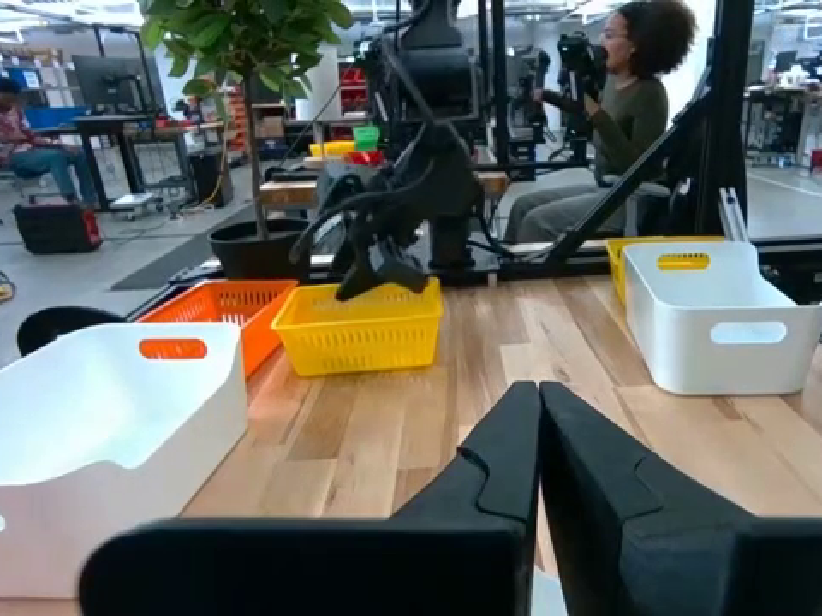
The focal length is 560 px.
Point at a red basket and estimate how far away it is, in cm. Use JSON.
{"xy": [242, 302], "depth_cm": 64.1}
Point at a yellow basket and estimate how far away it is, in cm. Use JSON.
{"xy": [372, 332], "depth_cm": 52.4}
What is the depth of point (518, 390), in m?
0.100
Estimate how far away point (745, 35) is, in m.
0.680
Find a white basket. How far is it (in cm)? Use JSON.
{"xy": [725, 336], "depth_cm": 45.1}
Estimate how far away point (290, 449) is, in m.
0.429
